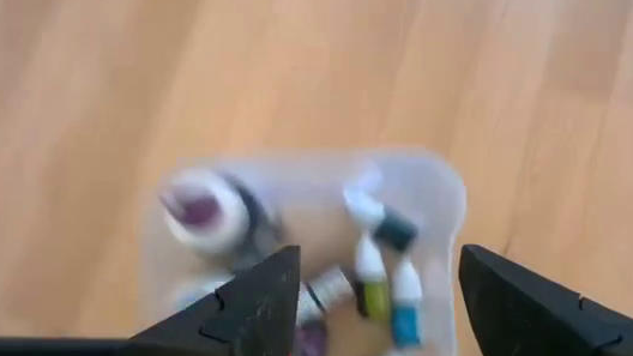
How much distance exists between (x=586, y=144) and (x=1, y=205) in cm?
37.3

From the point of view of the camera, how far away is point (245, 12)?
0.265 metres

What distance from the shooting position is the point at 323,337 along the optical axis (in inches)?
8.85

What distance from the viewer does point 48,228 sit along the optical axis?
244mm

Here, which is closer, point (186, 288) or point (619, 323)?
point (619, 323)

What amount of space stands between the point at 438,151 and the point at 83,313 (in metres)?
0.240

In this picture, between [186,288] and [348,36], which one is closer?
[186,288]

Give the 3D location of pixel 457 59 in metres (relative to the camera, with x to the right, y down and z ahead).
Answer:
(0.094, -0.079, 0.256)

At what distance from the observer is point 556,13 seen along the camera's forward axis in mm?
260

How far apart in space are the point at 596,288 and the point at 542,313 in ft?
0.713

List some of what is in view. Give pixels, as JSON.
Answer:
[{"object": "clear tray", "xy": [444, 203]}]

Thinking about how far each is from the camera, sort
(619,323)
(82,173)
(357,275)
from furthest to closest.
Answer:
(82,173), (357,275), (619,323)

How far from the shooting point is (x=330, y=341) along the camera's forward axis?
22.8 centimetres

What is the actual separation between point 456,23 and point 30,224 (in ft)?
0.991

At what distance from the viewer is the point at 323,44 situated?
0.853 feet

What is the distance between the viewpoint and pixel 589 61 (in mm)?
254

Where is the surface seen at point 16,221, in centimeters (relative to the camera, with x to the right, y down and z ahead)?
(-18.5, 2.7, 24.5)

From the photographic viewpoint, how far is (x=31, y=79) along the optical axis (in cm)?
26.0
